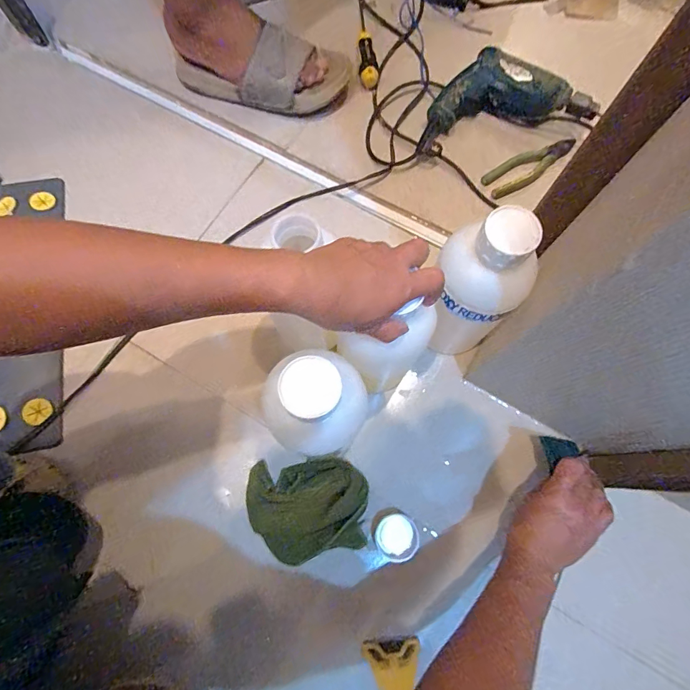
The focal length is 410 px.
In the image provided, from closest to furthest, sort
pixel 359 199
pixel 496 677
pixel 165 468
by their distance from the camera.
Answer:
1. pixel 496 677
2. pixel 165 468
3. pixel 359 199

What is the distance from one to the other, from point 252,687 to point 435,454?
32.0 centimetres

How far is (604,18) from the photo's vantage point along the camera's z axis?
792mm

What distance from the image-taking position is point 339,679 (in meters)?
0.434

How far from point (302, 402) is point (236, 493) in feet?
0.814

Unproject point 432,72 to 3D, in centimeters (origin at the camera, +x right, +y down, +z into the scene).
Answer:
(15.3, -47.4, 71.4)

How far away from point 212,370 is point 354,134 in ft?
1.458

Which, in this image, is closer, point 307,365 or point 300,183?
point 307,365

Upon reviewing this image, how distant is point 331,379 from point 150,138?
0.586 metres

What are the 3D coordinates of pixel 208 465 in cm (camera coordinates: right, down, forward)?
(-16.8, 14.8, 50.4)

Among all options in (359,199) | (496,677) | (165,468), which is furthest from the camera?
(359,199)

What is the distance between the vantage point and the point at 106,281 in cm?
22.5

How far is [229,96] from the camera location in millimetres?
670

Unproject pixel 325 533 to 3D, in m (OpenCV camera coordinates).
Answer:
(-0.022, 0.214, 0.465)

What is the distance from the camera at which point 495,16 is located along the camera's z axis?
2.546ft

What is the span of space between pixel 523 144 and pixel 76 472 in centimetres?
82.7

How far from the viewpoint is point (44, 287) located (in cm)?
21.2

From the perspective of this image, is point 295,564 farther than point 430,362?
No

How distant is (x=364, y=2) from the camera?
0.749 meters

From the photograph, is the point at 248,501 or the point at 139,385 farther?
the point at 139,385

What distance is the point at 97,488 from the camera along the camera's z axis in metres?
0.492

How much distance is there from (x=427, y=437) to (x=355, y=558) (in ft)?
0.548

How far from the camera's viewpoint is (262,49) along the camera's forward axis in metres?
0.623
